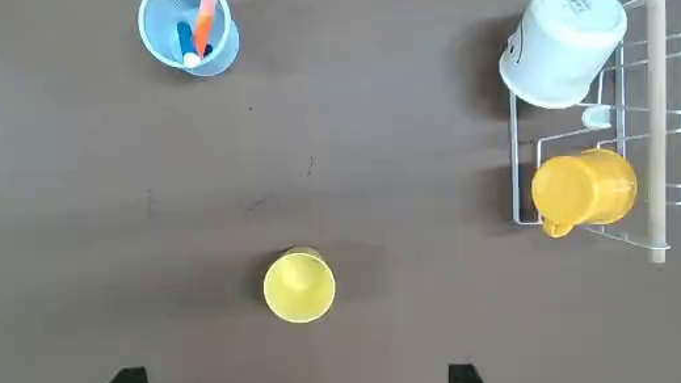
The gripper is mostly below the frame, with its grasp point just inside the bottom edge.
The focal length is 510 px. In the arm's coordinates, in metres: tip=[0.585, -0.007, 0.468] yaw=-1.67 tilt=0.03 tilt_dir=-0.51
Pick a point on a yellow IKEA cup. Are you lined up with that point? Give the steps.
Yellow IKEA cup: pixel (589, 188)
Spot straight below the gripper: (321, 201)
Offset right in the picture ≈ 0.245 m
Offset up in the picture ≈ 0.026 m
Picture right, in the arm's axes = (cos(yaw), sin(yaw)) = (cos(-1.67), sin(-1.67)) = (-0.099, -0.995)
Picture up, in the arm's axes = (-sin(yaw), cos(yaw)) = (0.995, -0.099)
Move = offset right × picture right + offset up × picture up = 0.245 × (-0.099, -0.995) + 0.026 × (0.995, -0.099) = (0.002, -0.246) m
Target = tip + move = (0.585, -0.007) + (0.002, -0.246) = (0.587, -0.253) m
Distance to move = √(0.002² + (-0.246)²) = 0.246 m
Lined up (within 0.02 m)? 0.246 ≥ 0.02, so no
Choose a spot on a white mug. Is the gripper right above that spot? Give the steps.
White mug: pixel (572, 24)
Spot straight below the gripper: (321, 201)
Offset right in the picture ≈ 0.226 m
Offset up in the picture ≈ 0.171 m
Picture right, in the arm's axes = (cos(yaw), sin(yaw)) = (cos(-1.67), sin(-1.67)) = (-0.099, -0.995)
Picture up, in the arm's axes = (-sin(yaw), cos(yaw)) = (0.995, -0.099)
Move = offset right × picture right + offset up × picture up = 0.226 × (-0.099, -0.995) + 0.171 × (0.995, -0.099) = (0.148, -0.242) m
Target = tip + move = (0.585, -0.007) + (0.148, -0.242) = (0.733, -0.249) m
Distance to move = √(0.148² + (-0.242)²) = 0.284 m
Lined up (within 0.02 m)? 0.284 ≥ 0.02, so no
